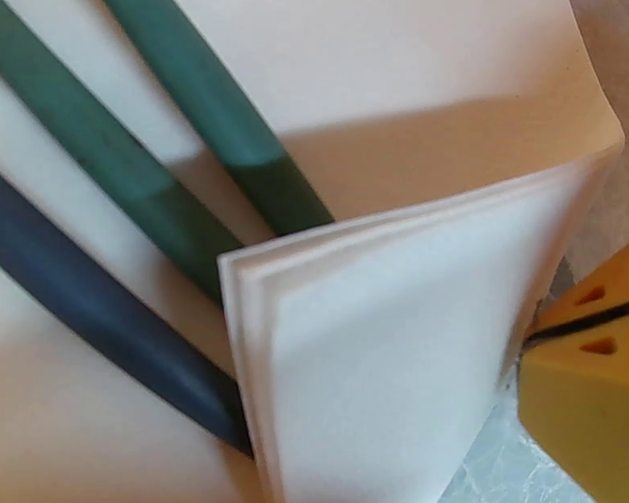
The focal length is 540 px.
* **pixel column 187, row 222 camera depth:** 7.1 centimetres.
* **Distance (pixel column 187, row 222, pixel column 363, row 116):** 3.4 centimetres.
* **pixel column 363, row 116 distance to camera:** 8.6 centimetres.
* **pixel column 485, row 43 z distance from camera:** 9.7 centimetres.
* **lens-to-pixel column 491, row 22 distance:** 9.8 centimetres.
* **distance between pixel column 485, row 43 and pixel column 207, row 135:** 6.0 centimetres.
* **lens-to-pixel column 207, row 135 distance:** 7.3 centimetres.
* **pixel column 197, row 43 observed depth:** 7.0 centimetres.
